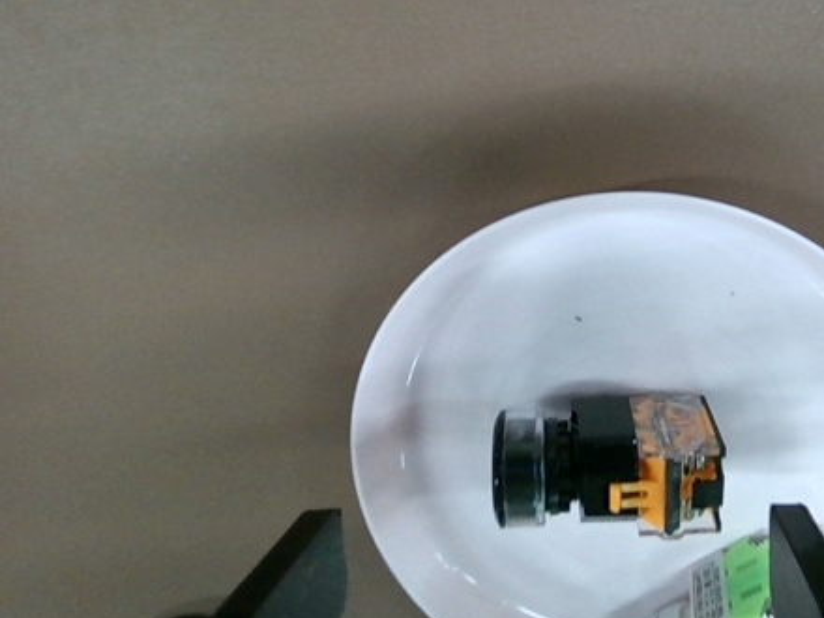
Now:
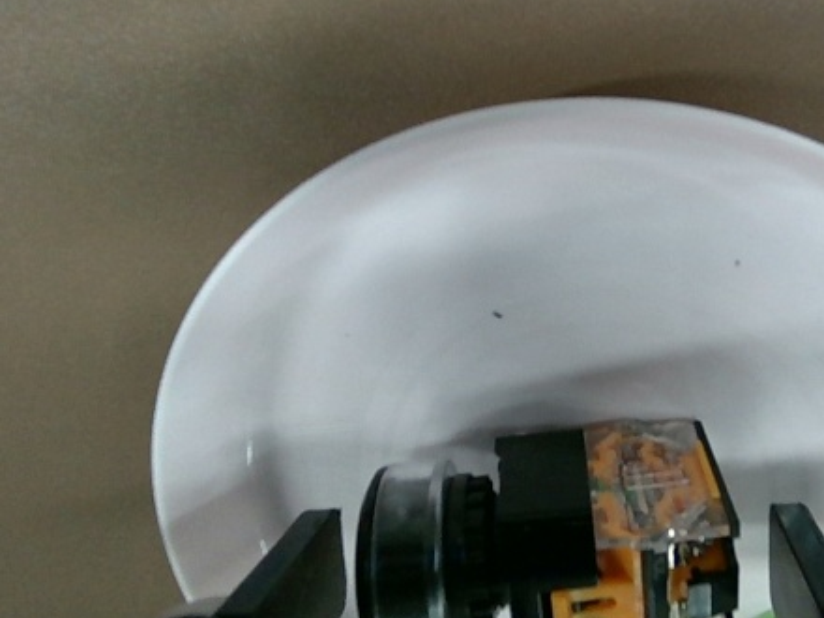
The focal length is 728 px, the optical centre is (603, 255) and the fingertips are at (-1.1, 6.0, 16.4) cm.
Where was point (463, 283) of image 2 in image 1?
[557, 298]
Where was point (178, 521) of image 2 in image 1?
[359, 445]
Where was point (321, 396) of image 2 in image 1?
[457, 366]
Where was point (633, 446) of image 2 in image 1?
[661, 407]
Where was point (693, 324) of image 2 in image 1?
[701, 331]
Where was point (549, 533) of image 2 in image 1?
[609, 450]
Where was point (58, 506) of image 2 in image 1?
[260, 436]
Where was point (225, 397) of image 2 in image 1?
[398, 363]
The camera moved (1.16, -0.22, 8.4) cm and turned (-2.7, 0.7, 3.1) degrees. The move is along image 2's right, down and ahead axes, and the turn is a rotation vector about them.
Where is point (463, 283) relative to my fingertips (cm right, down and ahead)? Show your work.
Match in image 1: (557, 298)
Lens distortion: small
Corrected for the turn = (557, 298) rotated by (2.7, -0.7, -3.1) degrees = (550, 266)
Shift in x = 550 − 463 = 87 px
Pixels from centre = 550 − 603 = -53 px
Depth = (focal length × move right − pixels from centre × move ahead) / shift = (728 × 1.16 − (-53) × 8.4) / 87 = (844.48 − (-445.2)) / 87 = 1289.68 / 87 = 14.8 cm
Right of the camera = (x − centre x) × depth / focal length = (463 − 603) × 14.8 / 728 = -2.8 cm
Down from the camera = (y − centre y) × depth / focal length = (283 − 255) × 14.8 / 728 = 0.6 cm
From the fingertips = (right, down, depth) − fingertips = (-2.8, 0.6, 14.8) − (-1.1, 6.0, 16.4) = (-1.7, -5.4, -1.6) cm
If I closed now, would that point be between the fingertips? no
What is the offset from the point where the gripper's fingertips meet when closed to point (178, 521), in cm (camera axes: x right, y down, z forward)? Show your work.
Match in image 1: (359, 445)
Lens distortion: small
Corrected for the turn = (359, 445) rotated by (2.7, -0.7, -3.1) degrees = (362, 422)
Shift in x = 362 − 178 = 184 px
Pixels from centre = 362 − 603 = -241 px
Depth = (focal length × move right − pixels from centre × move ahead) / shift = (728 × 1.16 − (-241) × 8.4) / 184 = (844.48 − (-2024.4)) / 184 = 2868.88 / 184 = 15.6 cm
Right of the camera ≈ -9.3 cm
Down from the camera ≈ 5.7 cm
From the fingertips = (right, down, depth) − fingertips = (-9.3, 5.7, 15.6) − (-1.1, 6.0, 16.4) = (-8.2, -0.3, -0.8) cm
If I closed now, would that point be between the fingertips? no
